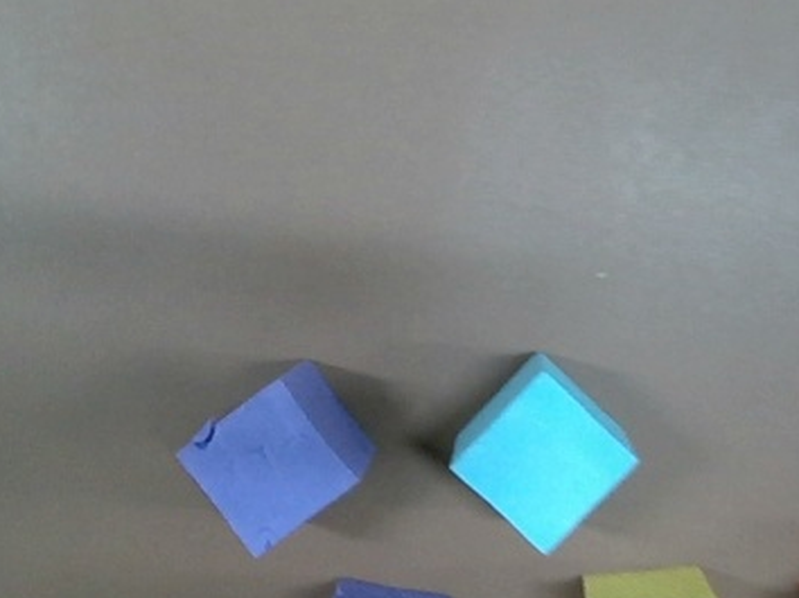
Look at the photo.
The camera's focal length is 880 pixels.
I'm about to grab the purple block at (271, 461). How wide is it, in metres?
Looks like 0.075 meters.

